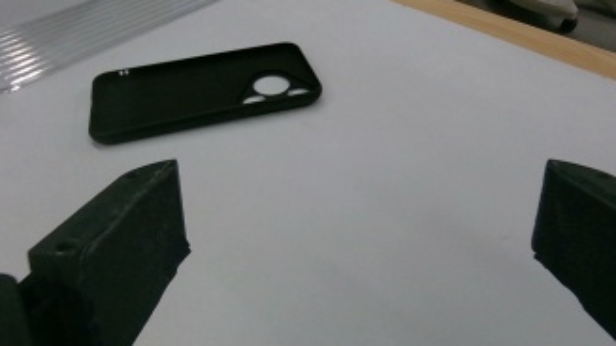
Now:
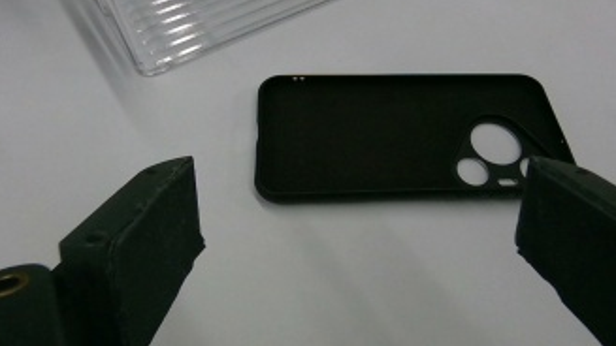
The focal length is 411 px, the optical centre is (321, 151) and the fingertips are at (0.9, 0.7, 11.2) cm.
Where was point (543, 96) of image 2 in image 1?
[300, 54]
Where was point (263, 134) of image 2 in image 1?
[95, 106]
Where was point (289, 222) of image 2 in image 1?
[116, 154]
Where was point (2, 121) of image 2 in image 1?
out of view
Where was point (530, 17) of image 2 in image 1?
[298, 16]
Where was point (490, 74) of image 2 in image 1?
[264, 46]
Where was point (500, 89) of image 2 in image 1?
[273, 54]
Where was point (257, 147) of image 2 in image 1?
[91, 114]
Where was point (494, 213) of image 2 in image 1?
[269, 121]
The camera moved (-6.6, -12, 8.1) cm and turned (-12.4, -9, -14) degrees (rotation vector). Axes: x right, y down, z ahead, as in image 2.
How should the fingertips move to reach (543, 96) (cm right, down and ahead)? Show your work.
Match in image 1: (300, 54)
Lens distortion: small
Corrected for the turn = (300, 54) rotated by (12.4, 9, 14) degrees = (403, -42)
Parallax in x = 403 - 543 = -140 px
Pixels from centre = 403 - 321 = 82 px
Depth = (focal length * move right - pixels from centre * move ahead) / parallax = (411 * (-6.6) - 82 * 8.1) / (-140) = (-2712.6 - 664.2) / (-140) = -3376.8 / (-140) = 24.1 cm
Right of the camera = (x - centre x) * depth / focal length = (543 - 321) * 24.1 / 411 = 13.0 cm
Down from the camera = (y - centre y) * depth / focal length = (96 - 151) * 24.1 / 411 = -3.2 cm
From the fingertips = (right, down, depth) - fingertips = (13.0, -3.2, 24.1) - (0.9, 0.7, 11.2) = (12.1, -3.9, 12.9) cm
Between the fingers? no
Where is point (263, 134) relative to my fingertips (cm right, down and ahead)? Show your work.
Match in image 1: (95, 106)
Lens distortion: small
Corrected for the turn = (95, 106) rotated by (12.4, 9, 14) degrees = (190, -27)
Parallax in y = -27 - 134 = -161 px
Pixels from centre = -27 - 151 = -178 px
Depth = (focal length * move down - pixels from centre * move ahead) / parallax = (411 * (-12) - (-178) * 8.1) / (-161) = (-4932 - (-1441.8)) / (-161) = -3490.2 / (-161) = 21.7 cm
Right of the camera = (x - centre x) * depth / focal length = (263 - 321) * 21.7 / 411 = -3.1 cm
Down from the camera = (y - centre y) * depth / focal length = (134 - 151) * 21.7 / 411 = -0.9 cm
From the fingertips = (right, down, depth) - fingertips = (-3.1, -0.9, 21.7) - (0.9, 0.7, 11.2) = (-4.0, -1.6, 10.5) cm
Between the fingers? no
